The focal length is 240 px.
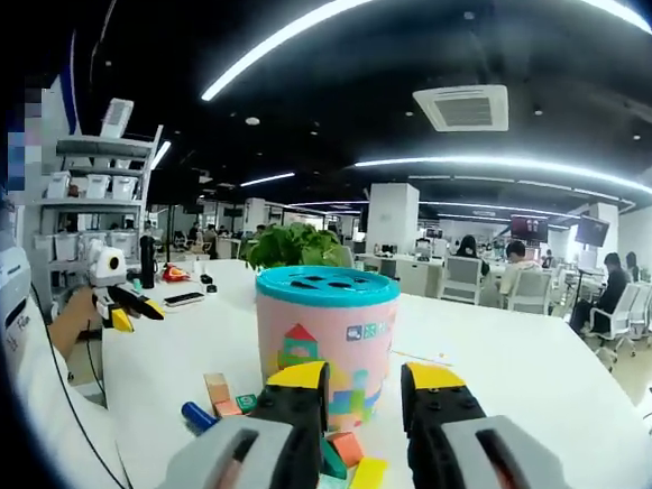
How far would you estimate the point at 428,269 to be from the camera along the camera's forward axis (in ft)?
9.897

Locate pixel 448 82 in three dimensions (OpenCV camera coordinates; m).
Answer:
(1.126, -1.642, 1.687)

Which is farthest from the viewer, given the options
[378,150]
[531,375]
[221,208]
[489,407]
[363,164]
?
[221,208]

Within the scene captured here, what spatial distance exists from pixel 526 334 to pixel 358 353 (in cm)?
67.6

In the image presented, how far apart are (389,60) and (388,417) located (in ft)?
8.269

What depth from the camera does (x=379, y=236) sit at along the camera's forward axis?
5406mm

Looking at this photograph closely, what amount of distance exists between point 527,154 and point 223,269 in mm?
4208

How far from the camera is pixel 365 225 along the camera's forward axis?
5680mm

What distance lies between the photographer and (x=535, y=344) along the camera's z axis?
1.398 feet

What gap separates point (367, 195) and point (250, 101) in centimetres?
376.1

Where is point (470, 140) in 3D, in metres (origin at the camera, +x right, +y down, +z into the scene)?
(2.053, -1.578, 2.741)

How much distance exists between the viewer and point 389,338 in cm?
27.6

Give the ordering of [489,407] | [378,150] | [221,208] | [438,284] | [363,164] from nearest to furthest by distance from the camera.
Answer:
[489,407]
[438,284]
[378,150]
[363,164]
[221,208]

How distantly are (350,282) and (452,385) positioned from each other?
27.7 cm

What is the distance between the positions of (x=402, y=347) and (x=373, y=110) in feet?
9.617

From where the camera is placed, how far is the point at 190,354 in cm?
40.4

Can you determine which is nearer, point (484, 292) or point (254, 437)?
point (254, 437)

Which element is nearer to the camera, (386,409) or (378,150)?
(386,409)

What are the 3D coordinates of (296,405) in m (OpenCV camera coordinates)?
(-0.012, 0.055, 0.068)

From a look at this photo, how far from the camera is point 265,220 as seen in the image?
6072mm

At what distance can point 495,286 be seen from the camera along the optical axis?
2268mm

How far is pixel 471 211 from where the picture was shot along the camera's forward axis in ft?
16.169

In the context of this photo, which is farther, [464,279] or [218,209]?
[218,209]
